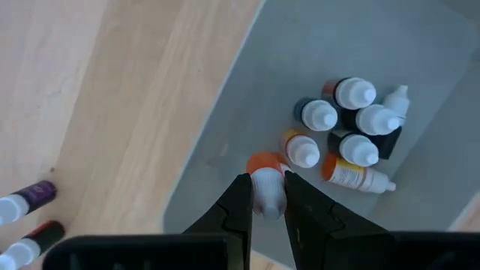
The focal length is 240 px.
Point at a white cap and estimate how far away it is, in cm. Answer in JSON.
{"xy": [355, 94], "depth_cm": 14.0}
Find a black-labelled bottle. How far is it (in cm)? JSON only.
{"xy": [34, 196], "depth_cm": 17.5}
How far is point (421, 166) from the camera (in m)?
0.17
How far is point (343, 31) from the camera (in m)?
0.16
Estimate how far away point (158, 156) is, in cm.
18.3
